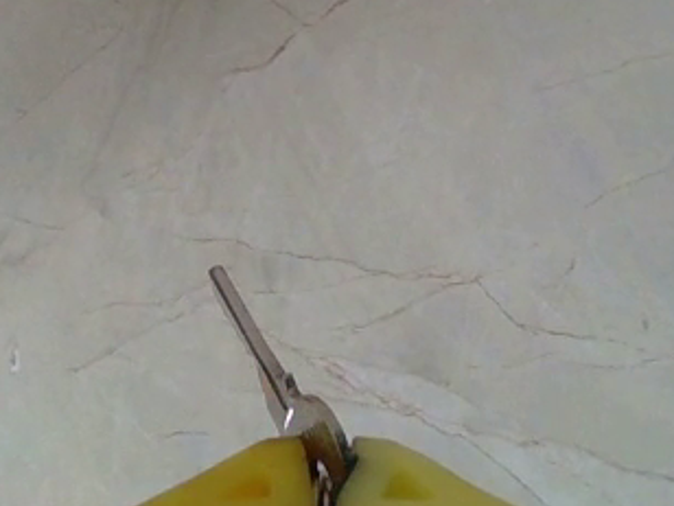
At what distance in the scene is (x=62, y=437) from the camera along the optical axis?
30.0cm

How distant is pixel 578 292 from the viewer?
0.633ft

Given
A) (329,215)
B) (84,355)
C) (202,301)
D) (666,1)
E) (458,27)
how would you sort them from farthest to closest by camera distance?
(84,355), (202,301), (329,215), (458,27), (666,1)

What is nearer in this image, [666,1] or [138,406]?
[666,1]

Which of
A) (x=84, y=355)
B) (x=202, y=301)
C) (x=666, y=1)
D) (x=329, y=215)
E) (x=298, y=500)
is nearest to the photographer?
(x=298, y=500)

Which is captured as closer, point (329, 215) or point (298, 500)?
point (298, 500)

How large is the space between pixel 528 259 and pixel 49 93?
0.195m

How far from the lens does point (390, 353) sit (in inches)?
8.74

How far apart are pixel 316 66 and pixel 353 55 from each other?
13mm

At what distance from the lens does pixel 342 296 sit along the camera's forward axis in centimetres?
23.1

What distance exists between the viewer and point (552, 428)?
19.7 centimetres

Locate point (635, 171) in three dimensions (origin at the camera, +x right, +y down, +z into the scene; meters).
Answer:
(0.064, -0.018, 0.185)

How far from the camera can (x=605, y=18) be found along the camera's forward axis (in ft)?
0.619

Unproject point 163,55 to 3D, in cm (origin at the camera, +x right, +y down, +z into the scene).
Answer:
(-5.7, -6.4, 27.4)

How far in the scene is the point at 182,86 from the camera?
26.8cm

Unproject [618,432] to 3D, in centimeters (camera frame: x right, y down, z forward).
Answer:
(5.9, 3.8, 18.8)

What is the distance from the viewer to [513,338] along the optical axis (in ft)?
0.664

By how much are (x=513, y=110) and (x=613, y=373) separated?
0.207ft

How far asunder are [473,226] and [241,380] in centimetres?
8.6

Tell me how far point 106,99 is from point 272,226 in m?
0.088

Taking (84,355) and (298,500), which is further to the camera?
(84,355)

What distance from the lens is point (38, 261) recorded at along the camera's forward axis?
1.020ft

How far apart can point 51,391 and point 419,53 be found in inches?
7.06
